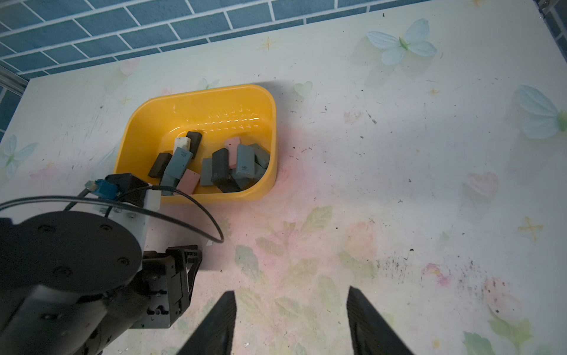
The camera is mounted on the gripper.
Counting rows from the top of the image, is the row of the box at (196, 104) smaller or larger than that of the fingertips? The row number is smaller for the box at (196, 104).
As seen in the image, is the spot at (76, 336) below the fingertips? Yes.
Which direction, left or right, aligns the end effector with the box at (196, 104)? Left for the box at (196, 104).
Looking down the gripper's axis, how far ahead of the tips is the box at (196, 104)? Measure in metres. About 0.291 metres along the axis.
